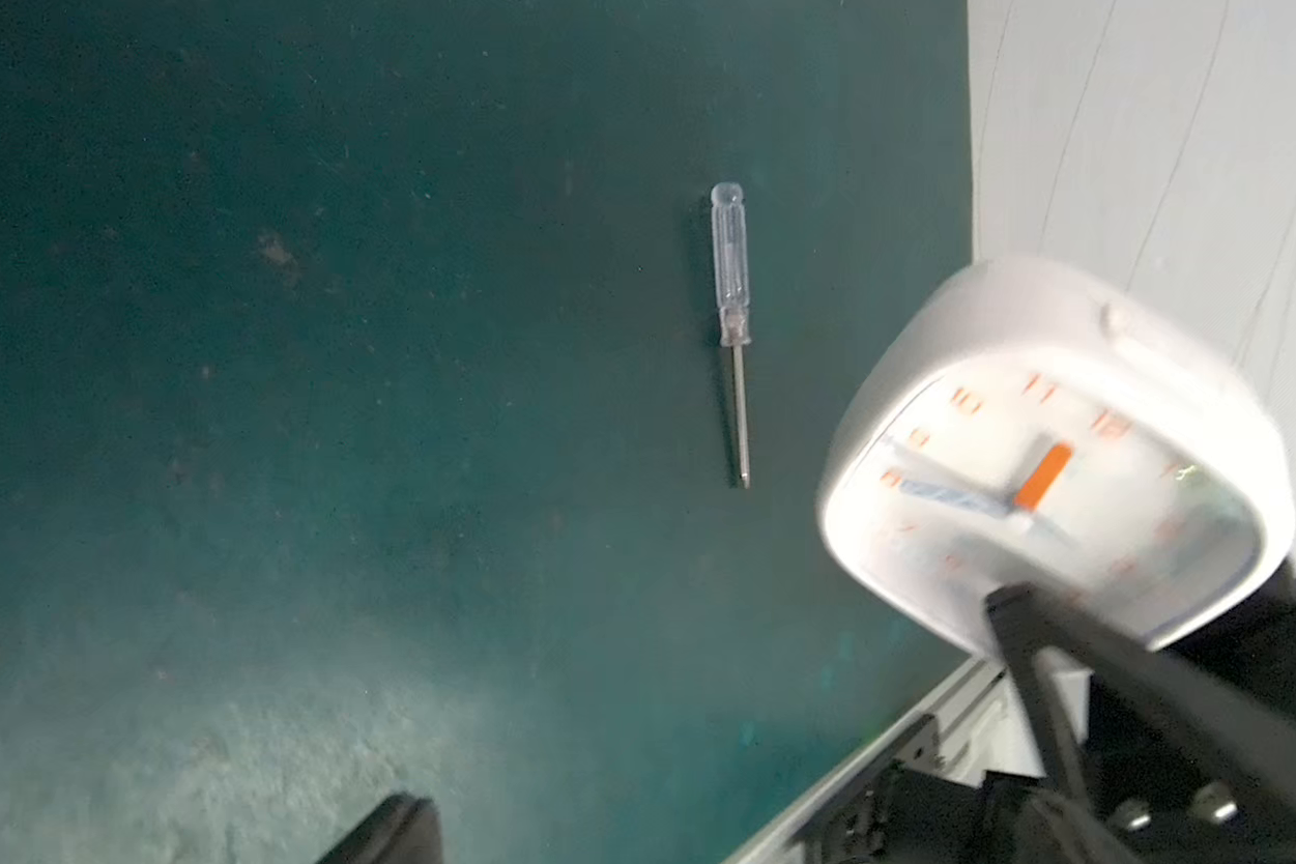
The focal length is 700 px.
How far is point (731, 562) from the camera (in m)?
0.355
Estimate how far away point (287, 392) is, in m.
0.191
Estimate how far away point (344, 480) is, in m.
0.203
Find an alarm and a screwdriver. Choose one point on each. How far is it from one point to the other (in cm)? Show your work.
Alarm: at (1058, 457), depth ≈ 14.4 cm
Screwdriver: at (731, 274), depth ≈ 35.2 cm
Gap in the image plane ≈ 10.8 cm
Depth gap = 35.2 − 14.4 = 20.8 cm
Straight-line distance = √(gap in the image plane² + depth gap²) = √(10.8² + 20.8²) = 23.4 cm
